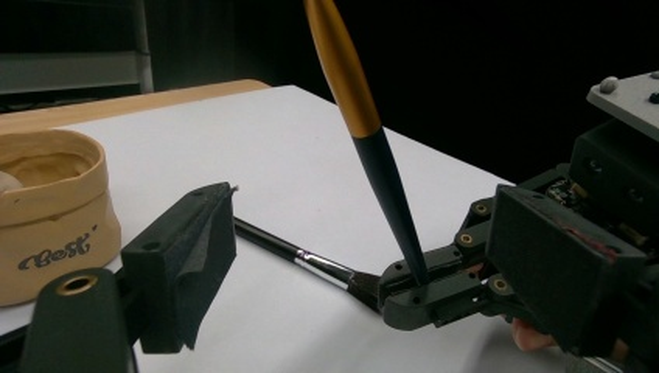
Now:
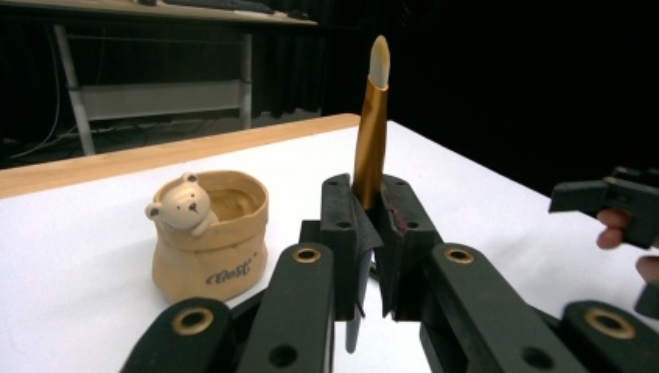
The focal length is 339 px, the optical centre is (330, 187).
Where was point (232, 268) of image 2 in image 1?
[58, 246]
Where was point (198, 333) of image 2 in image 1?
on the gripper
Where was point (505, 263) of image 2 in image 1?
hidden
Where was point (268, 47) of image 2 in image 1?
[168, 14]
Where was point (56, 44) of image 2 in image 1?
out of view
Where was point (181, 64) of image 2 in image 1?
[55, 30]
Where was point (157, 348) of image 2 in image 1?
on the gripper
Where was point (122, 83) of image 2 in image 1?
out of view
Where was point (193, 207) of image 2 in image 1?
out of view
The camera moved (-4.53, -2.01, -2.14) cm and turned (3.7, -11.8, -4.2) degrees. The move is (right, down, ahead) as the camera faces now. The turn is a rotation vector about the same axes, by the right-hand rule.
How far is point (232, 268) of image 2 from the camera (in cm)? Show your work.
In image 1: (58, 246)
Lens distortion: small
Corrected for the turn = (58, 246) rotated by (-3.7, 11.8, 4.2) degrees = (152, 244)
Parallax in x = 152 - 232 = -80 px
Pixels from centre = 152 - 330 = -178 px
Depth = (focal length · move right - pixels from centre · move ahead) / parallax = (339 · (-4.53) - (-178) · (-2.14)) / (-80) = (-1535.67 - 380.92) / (-80) = -1916.59 / (-80) = 24.0 cm
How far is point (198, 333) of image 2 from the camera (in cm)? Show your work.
In image 1: it moves with the camera, so can't triangulate
Depth ≈ 5.1 cm
